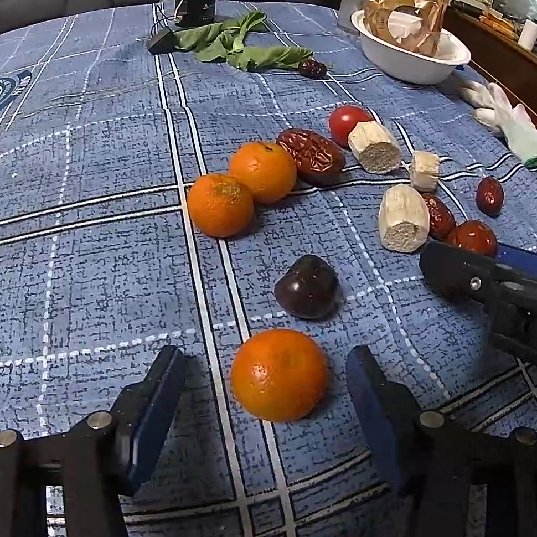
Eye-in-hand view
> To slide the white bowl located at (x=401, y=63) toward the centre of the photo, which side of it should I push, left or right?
right
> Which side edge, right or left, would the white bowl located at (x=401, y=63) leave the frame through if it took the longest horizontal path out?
left
